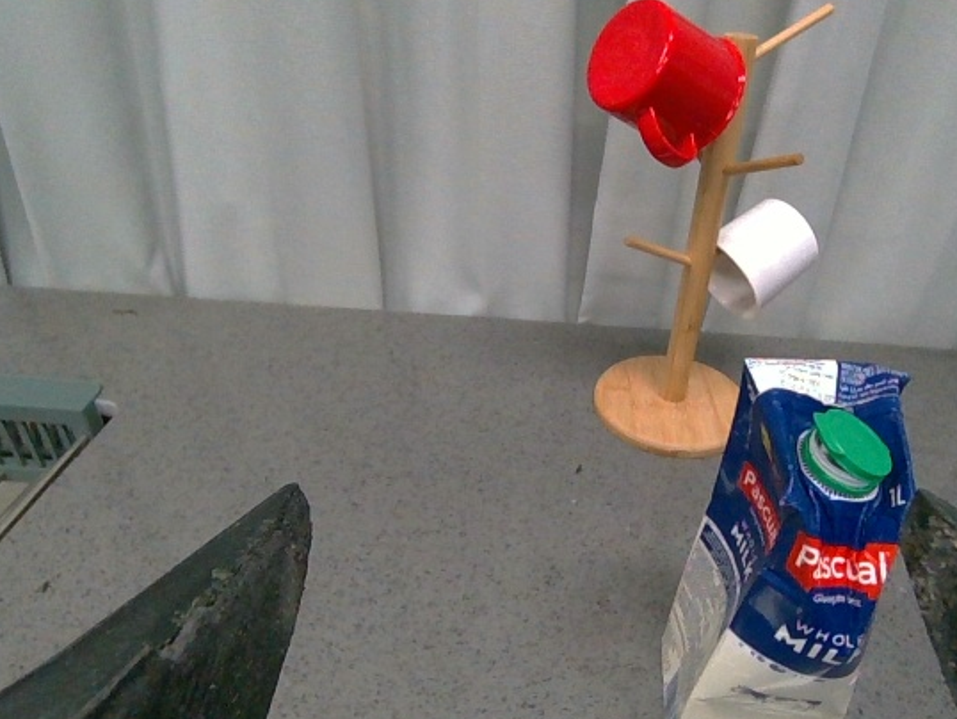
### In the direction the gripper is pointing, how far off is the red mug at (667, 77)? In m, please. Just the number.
0.35

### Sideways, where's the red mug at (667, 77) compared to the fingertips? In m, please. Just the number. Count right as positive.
0.06

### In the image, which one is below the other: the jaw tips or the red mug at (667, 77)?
the jaw tips

